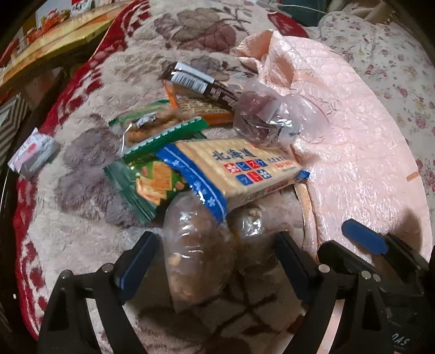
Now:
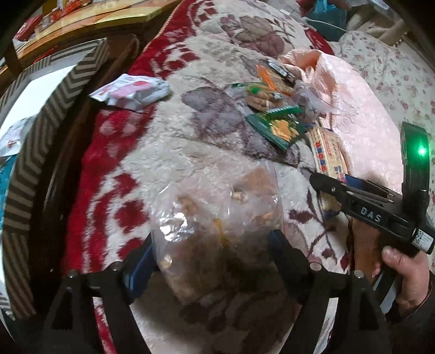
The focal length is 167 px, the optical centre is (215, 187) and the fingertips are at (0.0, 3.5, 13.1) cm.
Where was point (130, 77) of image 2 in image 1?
[30, 139]
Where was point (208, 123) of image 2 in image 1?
[66, 193]
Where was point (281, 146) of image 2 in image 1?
[146, 211]
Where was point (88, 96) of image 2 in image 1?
[7, 165]
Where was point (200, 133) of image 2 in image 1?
[61, 205]
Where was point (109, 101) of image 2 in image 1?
[16, 171]
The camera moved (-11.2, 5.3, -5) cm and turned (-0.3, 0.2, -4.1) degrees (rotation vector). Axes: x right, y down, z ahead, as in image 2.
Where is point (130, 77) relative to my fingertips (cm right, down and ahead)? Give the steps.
In image 1: (30, 139)
Lens distortion: too large to triangulate
Depth by eye ≈ 14.0 cm
Right of the camera ≈ -9.5 cm
Down from the camera ≈ -12.4 cm
Offset = (right, down, depth) - fingertips = (-9.5, -12.4, 14.0) - (0.0, 3.5, 13.1) = (-9.5, -15.9, 0.9) cm
Between the fingers? no
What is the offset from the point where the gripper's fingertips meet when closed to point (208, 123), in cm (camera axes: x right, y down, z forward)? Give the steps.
In image 1: (66, 193)
Lens distortion: too large to triangulate
Depth by eye ≈ 14.3 cm
Right of the camera ≈ -0.6 cm
Down from the camera ≈ -5.8 cm
Offset = (right, down, depth) - fingertips = (-0.6, -5.8, 14.3) - (0.0, 3.5, 13.1) = (-0.6, -9.3, 1.2) cm
Between the fingers? no
